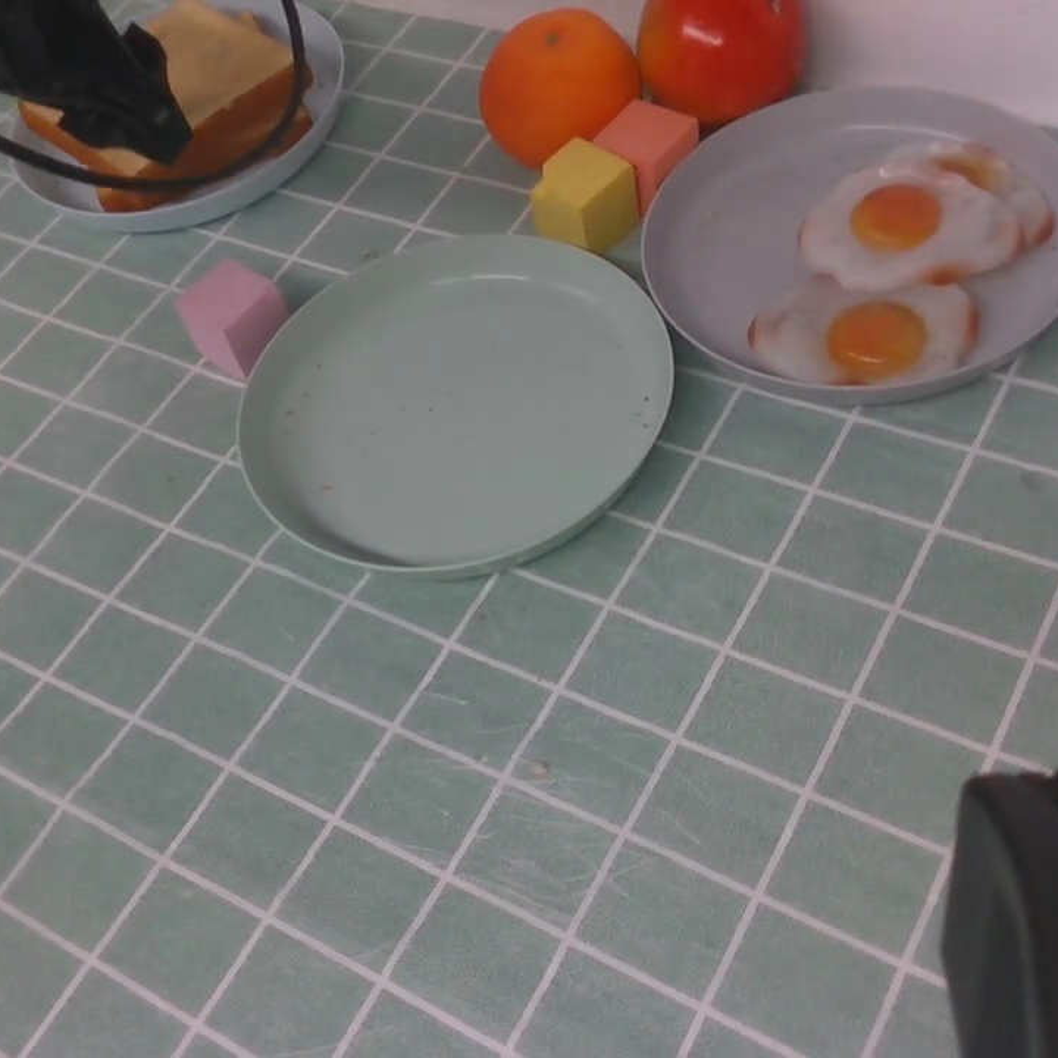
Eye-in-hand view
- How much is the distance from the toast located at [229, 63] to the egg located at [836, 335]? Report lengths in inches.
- 15.3 inches
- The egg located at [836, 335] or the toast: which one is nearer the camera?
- the egg
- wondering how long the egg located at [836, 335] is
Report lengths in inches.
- 3.6 inches
